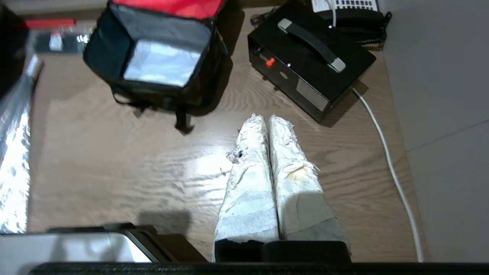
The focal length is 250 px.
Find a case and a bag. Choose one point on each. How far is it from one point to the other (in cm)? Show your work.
Case: pixel (290, 57), depth ~ 60.8 cm
Bag: pixel (153, 93), depth ~ 61.9 cm
Gap in the image plane ~ 35.6 cm
Depth gap = 61.9 - 60.8 = 1.1 cm
Total distance = sqrt(gap in the image plane**2 + depth gap**2) = sqrt(35.6**2 + 1.1**2) = 35.6 cm
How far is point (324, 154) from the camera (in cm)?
68.6
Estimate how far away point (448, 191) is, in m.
0.538
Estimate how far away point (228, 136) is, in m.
0.716
